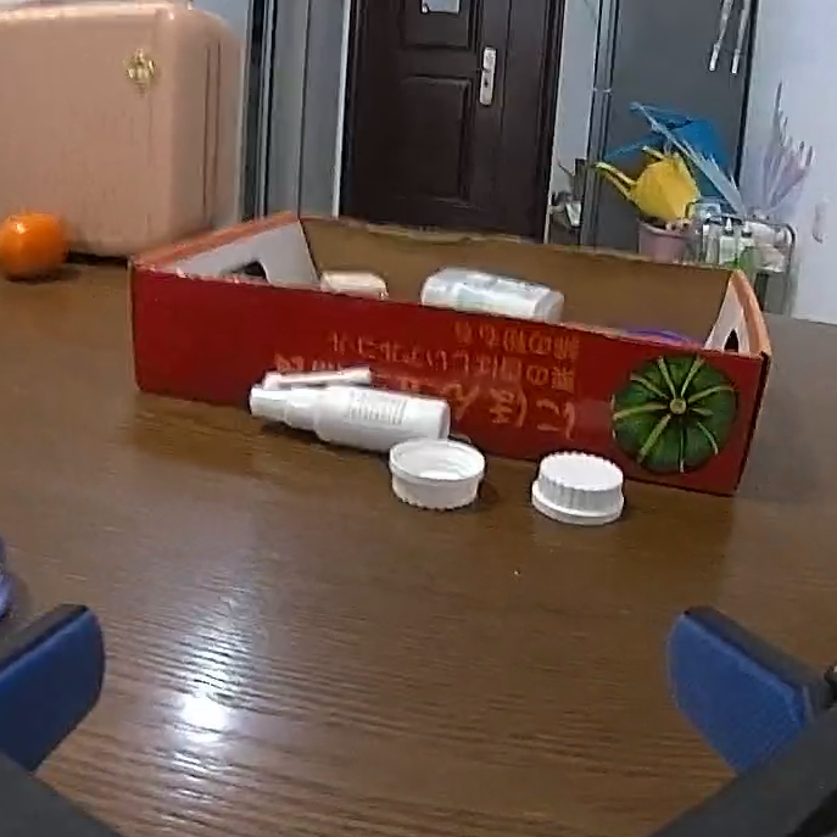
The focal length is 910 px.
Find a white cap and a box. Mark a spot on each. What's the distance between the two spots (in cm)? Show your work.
White cap: pixel (581, 487), depth ~ 37.3 cm
Box: pixel (648, 377), depth ~ 39.9 cm
Gap across the image ~ 6.0 cm
Depth gap = 39.9 - 37.3 = 2.6 cm
Straight-line distance = sqrt(gap across the image**2 + depth gap**2) = sqrt(6.0**2 + 2.6**2) = 6.5 cm
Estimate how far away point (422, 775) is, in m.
0.230
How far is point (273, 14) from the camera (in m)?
3.939
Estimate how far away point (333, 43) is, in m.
4.618
